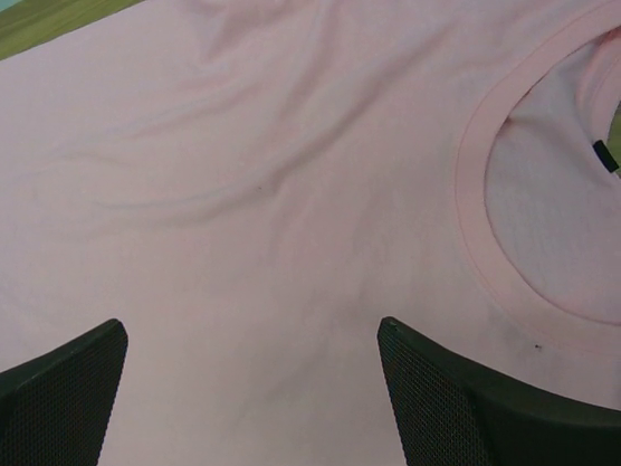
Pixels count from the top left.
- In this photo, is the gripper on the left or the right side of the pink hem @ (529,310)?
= left
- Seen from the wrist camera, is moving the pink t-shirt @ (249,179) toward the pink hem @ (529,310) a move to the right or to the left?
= right
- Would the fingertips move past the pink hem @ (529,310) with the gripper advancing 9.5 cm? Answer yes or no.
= yes
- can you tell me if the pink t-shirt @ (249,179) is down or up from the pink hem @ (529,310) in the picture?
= up
